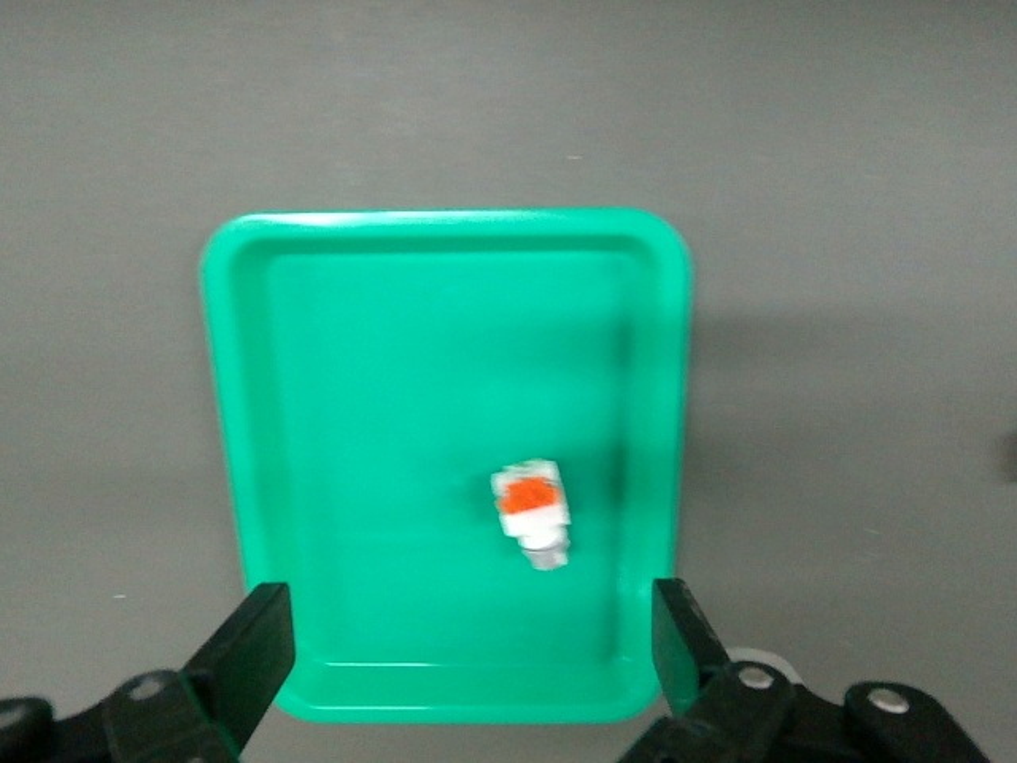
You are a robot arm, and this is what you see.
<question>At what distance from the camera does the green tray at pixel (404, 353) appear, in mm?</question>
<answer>Close to 369 mm.</answer>
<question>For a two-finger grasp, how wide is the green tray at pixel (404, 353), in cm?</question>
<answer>Somewhere near 26.2 cm.</answer>
